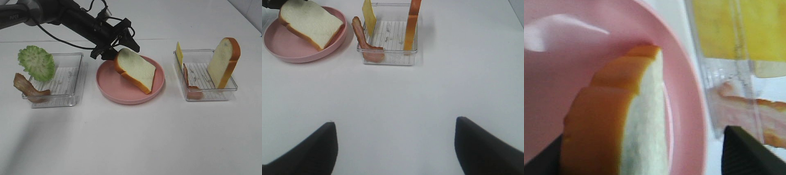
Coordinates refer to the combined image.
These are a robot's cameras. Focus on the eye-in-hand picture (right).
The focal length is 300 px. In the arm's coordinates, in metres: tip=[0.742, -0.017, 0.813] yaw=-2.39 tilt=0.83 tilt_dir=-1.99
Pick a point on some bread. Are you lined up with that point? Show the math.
Bread: pixel (616, 168)
Spot straight below the gripper: (556, 116)
Offset right in the picture ≈ -0.031 m, after correcting for the viewing angle (in raw pixels, the point is right of the landing spot)
Offset up in the picture ≈ 0.006 m, after correcting for the viewing angle (in raw pixels, the point is below the landing spot)
Picture right, in the arm's axes = (cos(yaw), sin(yaw)) = (cos(-2.39), sin(-2.39)) = (-0.731, -0.683)
Picture up, in the arm's axes = (-sin(yaw), cos(yaw)) = (0.683, -0.731)
Move = offset right × picture right + offset up × picture up = -0.031 × (-0.731, -0.683) + 0.006 × (0.683, -0.731) = (0.027, 0.017) m
Goal = tip + move = (0.742, -0.017) + (0.027, 0.017) = (0.769, 0.000) m
Length of the move = √(0.027² + 0.017²) = 0.032 m
Lined up (within 0.02 m)? 0.032 ≥ 0.02, so no
